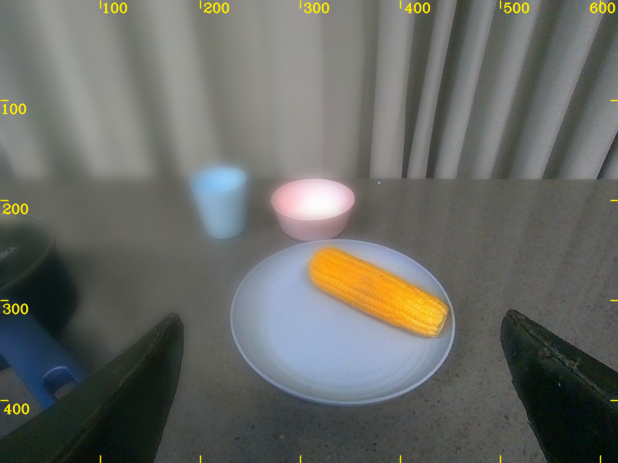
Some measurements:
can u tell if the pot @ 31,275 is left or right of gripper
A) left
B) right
A) left
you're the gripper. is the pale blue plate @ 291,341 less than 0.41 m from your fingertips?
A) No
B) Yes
B) Yes
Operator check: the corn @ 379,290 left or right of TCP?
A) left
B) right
B) right
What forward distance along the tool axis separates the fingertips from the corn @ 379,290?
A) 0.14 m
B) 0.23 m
B) 0.23 m
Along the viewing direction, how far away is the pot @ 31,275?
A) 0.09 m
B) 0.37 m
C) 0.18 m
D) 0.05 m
B) 0.37 m
